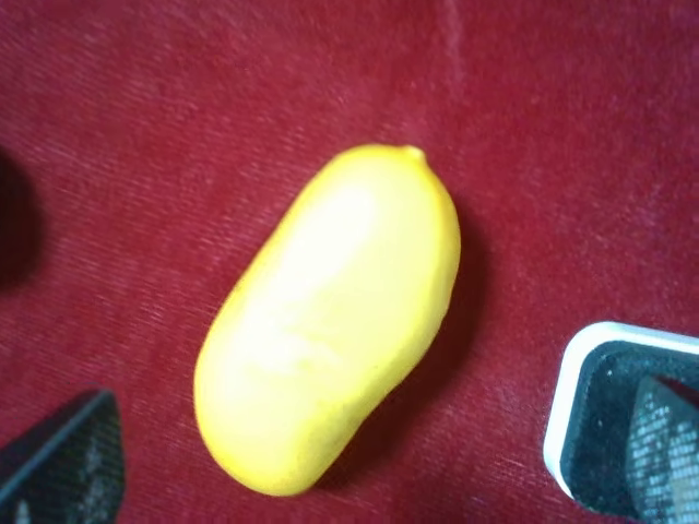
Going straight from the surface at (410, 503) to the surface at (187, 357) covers 0.10 m.
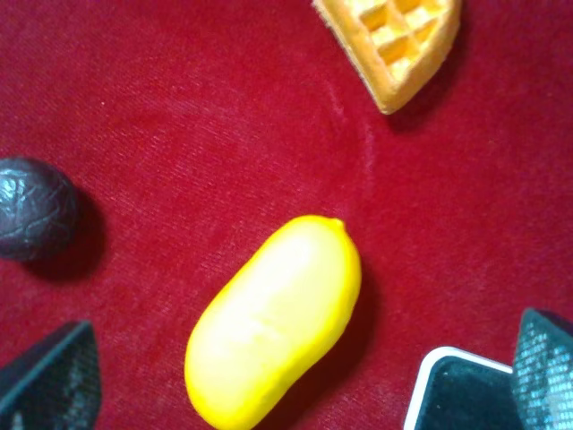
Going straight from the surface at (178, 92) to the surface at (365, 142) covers 0.12 m.
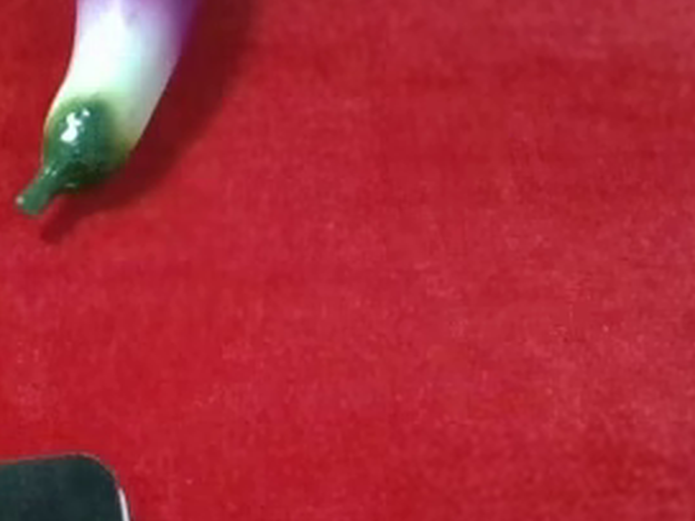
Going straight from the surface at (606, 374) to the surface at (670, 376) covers 0.02 m.
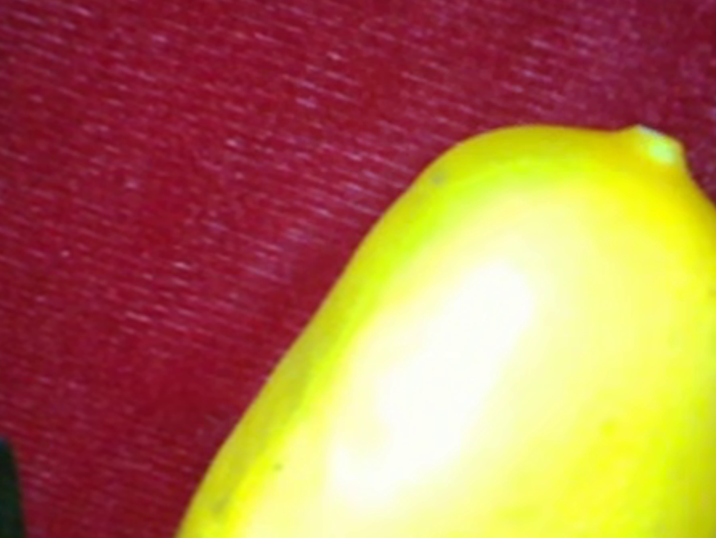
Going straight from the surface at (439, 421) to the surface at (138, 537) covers 0.09 m.
